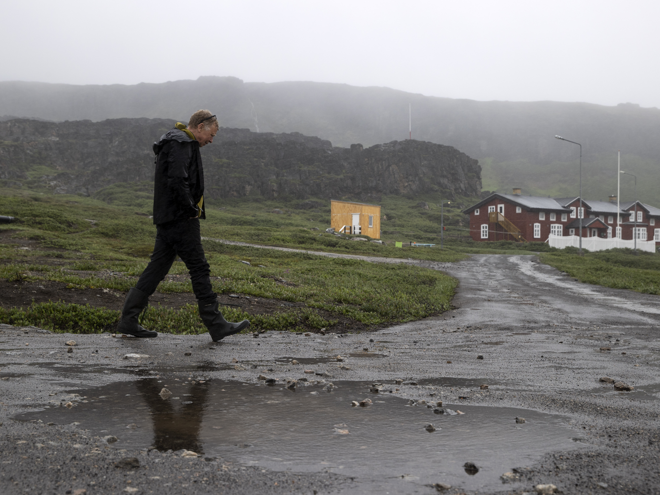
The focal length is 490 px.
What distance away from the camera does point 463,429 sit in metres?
3.03

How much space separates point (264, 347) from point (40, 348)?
2491 millimetres

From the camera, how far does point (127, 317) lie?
626 cm

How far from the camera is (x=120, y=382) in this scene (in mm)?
3983

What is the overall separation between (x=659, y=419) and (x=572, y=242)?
67664 mm

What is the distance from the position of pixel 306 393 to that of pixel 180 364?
1.62m

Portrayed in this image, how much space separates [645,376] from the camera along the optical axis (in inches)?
187

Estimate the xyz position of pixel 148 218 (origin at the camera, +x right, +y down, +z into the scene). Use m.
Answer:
(-19.89, -3.19, 53.26)

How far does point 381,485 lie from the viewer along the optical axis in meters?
2.22

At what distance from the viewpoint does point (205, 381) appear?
13.5ft

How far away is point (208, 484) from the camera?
217cm

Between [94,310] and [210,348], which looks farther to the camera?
[94,310]

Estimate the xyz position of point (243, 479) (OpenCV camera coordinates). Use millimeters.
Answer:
(-395, 1062, 2224)

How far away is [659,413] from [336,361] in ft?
9.65

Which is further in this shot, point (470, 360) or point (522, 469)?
point (470, 360)

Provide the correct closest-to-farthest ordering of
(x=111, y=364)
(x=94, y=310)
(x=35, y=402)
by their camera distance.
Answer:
(x=35, y=402) → (x=111, y=364) → (x=94, y=310)

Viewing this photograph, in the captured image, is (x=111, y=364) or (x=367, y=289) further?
(x=367, y=289)

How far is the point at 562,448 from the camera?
2.69m

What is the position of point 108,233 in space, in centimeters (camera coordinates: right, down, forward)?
(-1476, -90, 3229)

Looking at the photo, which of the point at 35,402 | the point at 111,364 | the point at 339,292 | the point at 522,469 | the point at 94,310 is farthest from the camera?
the point at 339,292

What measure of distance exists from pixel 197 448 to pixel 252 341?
3.98m

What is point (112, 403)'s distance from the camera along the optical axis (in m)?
3.33

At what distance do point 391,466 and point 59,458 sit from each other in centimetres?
163
